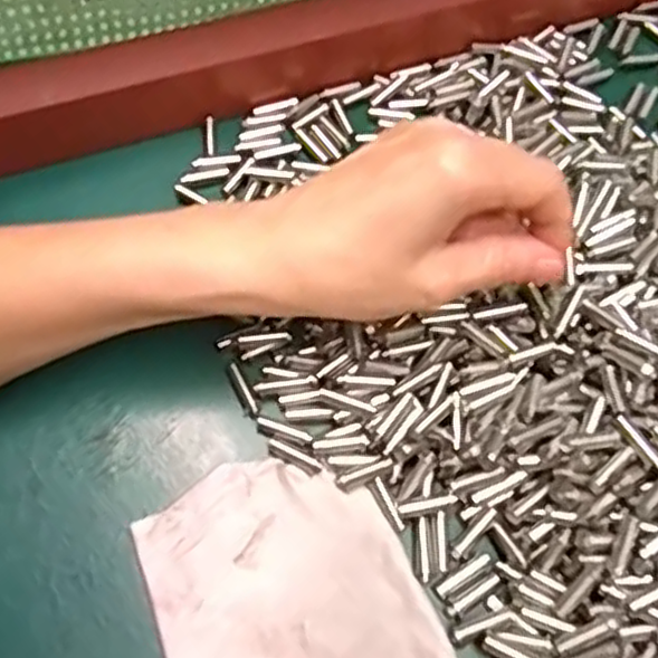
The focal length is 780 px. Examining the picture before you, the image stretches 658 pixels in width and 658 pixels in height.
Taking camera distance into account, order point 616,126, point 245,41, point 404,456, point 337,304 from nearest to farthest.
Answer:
point 337,304
point 404,456
point 245,41
point 616,126

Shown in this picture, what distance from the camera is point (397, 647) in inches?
10.44

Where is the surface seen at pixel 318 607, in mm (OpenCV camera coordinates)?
(-4, 90, 269)

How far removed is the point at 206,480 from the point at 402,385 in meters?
0.078

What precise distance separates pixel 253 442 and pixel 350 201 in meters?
0.097

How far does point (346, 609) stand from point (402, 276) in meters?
0.111

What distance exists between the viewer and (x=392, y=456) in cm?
28.5

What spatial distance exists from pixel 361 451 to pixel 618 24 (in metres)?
0.262

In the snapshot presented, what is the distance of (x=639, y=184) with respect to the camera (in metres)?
0.341

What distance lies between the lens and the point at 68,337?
263 millimetres

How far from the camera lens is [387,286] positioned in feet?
0.849

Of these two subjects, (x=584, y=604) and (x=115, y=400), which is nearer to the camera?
(x=584, y=604)

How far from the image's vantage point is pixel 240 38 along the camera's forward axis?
0.323m

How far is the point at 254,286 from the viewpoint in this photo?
0.828 ft

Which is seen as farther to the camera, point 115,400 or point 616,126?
point 616,126

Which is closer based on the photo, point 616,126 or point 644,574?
point 644,574

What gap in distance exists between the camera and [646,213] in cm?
33.4

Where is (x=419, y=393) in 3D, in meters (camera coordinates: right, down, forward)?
(0.033, 0.023, 0.298)

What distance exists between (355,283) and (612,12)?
0.246m

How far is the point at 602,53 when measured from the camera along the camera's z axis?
15.02 inches

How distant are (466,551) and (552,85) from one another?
0.722 feet

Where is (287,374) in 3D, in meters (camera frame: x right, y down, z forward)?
(-0.016, 0.016, 0.295)

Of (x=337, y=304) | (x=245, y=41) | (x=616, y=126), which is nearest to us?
(x=337, y=304)
